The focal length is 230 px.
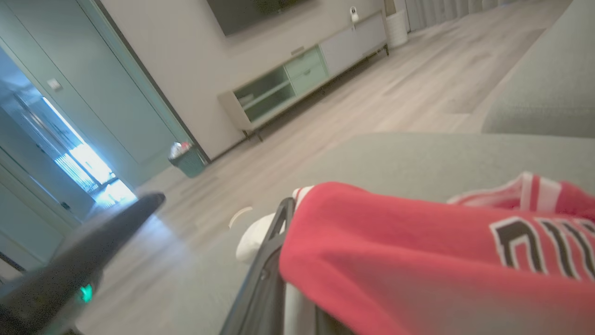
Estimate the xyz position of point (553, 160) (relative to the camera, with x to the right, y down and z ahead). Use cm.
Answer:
(26.4, -0.9, 22.6)

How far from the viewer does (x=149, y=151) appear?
8.935 ft

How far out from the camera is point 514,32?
5.500 ft

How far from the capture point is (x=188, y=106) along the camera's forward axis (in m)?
2.074

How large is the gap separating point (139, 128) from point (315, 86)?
2.032 meters

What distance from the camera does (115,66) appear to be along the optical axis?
7.962 feet

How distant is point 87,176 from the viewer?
275.8cm

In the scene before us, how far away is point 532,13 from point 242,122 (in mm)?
2626

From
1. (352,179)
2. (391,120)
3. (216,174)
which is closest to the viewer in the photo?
(352,179)

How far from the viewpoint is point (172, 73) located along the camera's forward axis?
6.458ft

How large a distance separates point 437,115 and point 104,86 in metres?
3.046

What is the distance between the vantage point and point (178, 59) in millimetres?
1975

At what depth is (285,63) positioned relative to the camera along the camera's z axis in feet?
6.937

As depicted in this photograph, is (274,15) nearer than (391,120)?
No

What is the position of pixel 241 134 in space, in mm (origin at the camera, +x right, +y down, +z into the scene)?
(-571, -332, 2361)

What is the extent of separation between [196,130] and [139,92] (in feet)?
3.475

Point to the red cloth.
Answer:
[395, 252]

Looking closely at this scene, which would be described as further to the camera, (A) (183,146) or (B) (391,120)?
(A) (183,146)
